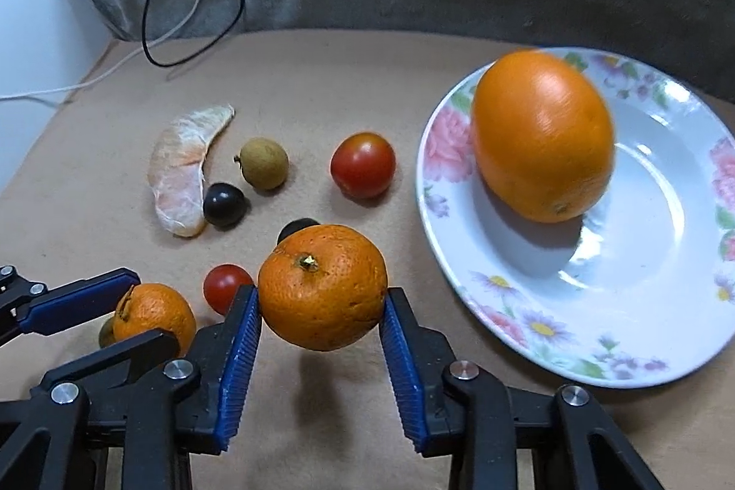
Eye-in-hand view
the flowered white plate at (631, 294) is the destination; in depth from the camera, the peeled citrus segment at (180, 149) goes closer
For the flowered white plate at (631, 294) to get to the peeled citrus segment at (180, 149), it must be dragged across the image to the left.
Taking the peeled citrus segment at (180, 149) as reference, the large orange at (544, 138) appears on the right side in the photo.
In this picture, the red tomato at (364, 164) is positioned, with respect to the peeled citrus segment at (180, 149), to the right.
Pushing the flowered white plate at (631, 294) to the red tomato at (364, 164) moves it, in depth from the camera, farther
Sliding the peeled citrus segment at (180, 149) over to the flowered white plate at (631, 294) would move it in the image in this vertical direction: down.
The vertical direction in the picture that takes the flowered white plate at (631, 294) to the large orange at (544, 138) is up.
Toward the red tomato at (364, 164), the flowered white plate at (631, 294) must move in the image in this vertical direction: up.
